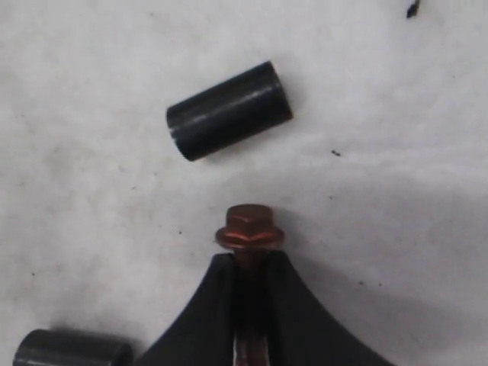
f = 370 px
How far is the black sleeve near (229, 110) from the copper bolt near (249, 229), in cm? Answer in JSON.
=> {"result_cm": 3}
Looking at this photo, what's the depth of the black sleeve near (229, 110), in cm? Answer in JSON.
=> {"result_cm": 11}
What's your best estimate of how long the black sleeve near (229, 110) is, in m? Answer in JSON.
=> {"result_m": 0.03}
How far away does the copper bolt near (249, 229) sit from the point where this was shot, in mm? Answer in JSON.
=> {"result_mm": 109}
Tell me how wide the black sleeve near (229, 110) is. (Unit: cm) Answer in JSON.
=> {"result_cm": 2}
